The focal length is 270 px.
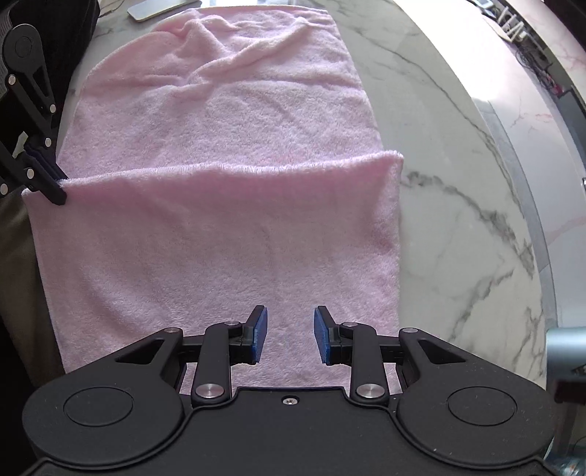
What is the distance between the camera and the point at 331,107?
268 millimetres

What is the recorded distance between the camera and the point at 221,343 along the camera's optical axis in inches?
3.16

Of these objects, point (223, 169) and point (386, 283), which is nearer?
point (223, 169)

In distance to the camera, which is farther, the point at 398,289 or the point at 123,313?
the point at 398,289

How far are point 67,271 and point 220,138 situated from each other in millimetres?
190

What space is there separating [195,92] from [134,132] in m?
0.074

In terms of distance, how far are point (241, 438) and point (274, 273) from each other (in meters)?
0.178

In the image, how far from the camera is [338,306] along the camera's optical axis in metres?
0.221

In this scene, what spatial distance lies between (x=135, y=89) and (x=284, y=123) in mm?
177

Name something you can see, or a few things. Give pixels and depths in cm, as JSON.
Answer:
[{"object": "white marble counter", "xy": [458, 154], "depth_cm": 30.3}]

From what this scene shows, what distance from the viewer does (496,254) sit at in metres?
0.287

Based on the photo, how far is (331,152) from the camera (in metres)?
0.253

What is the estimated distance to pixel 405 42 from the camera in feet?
1.111

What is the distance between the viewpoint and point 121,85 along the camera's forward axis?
230 mm

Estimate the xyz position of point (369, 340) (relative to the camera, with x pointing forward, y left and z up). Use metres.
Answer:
(0.083, -0.025, -0.030)

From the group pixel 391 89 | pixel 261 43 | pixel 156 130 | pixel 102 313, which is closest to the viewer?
pixel 102 313

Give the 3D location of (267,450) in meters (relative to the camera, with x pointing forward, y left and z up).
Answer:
(0.040, 0.004, -0.037)

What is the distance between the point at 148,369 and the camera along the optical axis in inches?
2.37
